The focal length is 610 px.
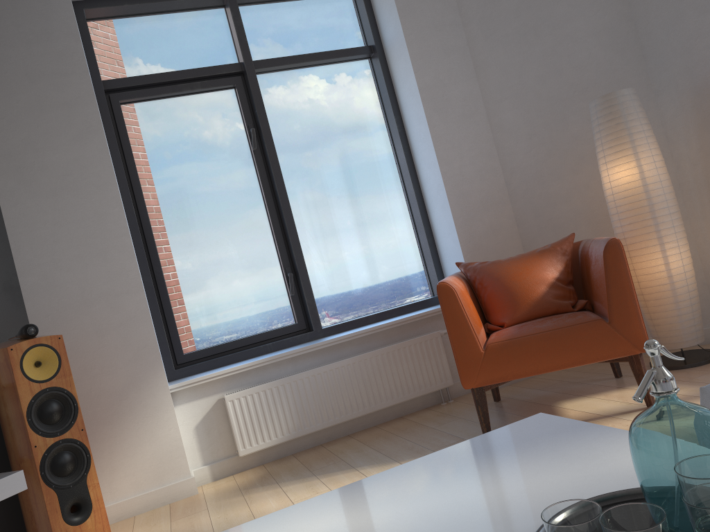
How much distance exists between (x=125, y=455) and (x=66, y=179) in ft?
4.97

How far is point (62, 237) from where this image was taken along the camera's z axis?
3.29 m

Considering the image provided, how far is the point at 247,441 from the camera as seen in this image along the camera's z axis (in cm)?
351

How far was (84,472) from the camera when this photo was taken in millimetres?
2756

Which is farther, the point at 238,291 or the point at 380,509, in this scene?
the point at 238,291

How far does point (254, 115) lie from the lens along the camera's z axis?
13.5ft

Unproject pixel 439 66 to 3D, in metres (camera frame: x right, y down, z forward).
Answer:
(0.56, -1.33, 4.09)

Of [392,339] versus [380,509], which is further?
[392,339]

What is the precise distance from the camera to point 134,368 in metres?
3.33

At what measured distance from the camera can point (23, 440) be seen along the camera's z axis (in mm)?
2640

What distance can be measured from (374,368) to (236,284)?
1049 mm

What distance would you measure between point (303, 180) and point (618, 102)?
201 cm

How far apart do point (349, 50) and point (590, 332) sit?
2.63 m

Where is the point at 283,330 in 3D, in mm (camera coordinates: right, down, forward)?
(-464, 418, 4011)

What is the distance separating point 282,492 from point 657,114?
305 cm

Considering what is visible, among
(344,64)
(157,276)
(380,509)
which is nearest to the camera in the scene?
(380,509)

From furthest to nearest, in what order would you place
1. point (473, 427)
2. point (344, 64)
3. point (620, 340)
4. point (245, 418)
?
1. point (344, 64)
2. point (245, 418)
3. point (473, 427)
4. point (620, 340)

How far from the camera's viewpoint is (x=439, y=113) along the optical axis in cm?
405

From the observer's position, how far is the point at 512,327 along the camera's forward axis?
10.1 feet

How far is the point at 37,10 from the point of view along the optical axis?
11.1 ft

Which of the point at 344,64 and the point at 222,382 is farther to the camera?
the point at 344,64

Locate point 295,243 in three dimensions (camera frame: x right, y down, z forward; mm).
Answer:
(-391, -147, 4013)

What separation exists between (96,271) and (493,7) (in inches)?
118
